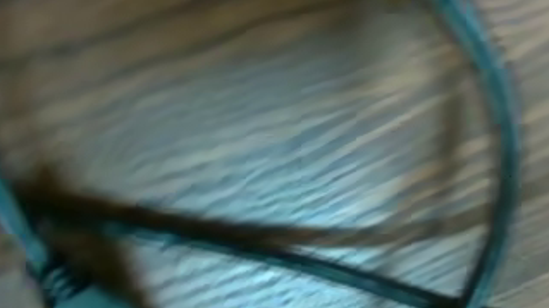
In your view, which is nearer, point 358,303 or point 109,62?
point 109,62

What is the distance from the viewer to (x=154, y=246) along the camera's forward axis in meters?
0.117

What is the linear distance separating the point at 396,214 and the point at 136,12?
0.216 ft

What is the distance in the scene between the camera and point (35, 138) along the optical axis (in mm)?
105

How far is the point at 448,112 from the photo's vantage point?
0.112 m

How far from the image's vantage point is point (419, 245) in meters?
0.124

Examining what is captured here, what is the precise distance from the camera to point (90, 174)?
109 mm

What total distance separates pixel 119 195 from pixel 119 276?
2.0cm

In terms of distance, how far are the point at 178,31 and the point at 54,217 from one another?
0.146 ft

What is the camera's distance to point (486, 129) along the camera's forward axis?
4.50 inches

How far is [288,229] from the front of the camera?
11.9 centimetres

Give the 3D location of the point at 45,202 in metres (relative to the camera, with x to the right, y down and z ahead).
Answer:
(-0.044, 0.010, 0.110)

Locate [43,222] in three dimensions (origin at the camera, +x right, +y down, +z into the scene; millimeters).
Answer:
(-46, 14, 112)

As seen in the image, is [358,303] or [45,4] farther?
[358,303]

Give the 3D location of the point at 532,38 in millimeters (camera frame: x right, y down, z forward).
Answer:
(50, -22, 107)

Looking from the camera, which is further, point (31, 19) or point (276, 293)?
point (276, 293)

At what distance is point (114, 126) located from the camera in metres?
0.105

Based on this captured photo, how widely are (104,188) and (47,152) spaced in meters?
0.012

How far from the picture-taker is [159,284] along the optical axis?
0.121 m

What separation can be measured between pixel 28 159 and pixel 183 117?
0.098ft
